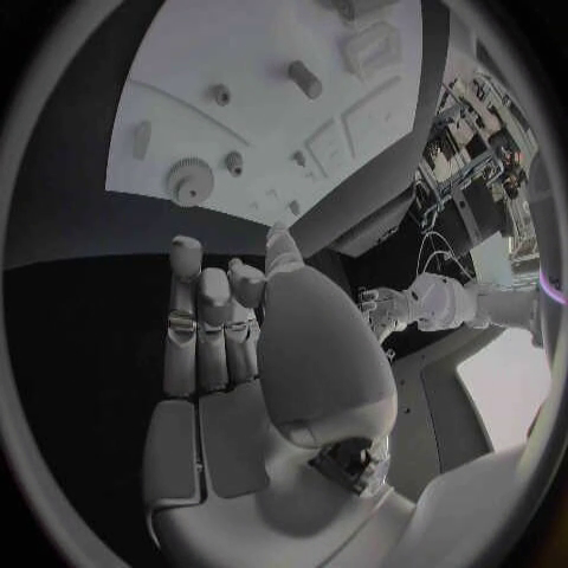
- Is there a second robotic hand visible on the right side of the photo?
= Yes, there is.
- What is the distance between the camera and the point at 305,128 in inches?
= 6.9
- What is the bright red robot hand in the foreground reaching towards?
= The hand is grey, not red; it's reaching towards the table of parts.
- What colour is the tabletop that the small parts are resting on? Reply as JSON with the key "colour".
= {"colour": "white"}
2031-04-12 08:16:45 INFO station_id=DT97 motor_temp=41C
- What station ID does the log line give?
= The station ID in the log line is DT97.
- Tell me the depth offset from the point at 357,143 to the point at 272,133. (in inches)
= -2.3
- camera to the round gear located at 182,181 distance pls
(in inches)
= 5.9
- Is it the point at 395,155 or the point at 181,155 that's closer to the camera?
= point at 181,155
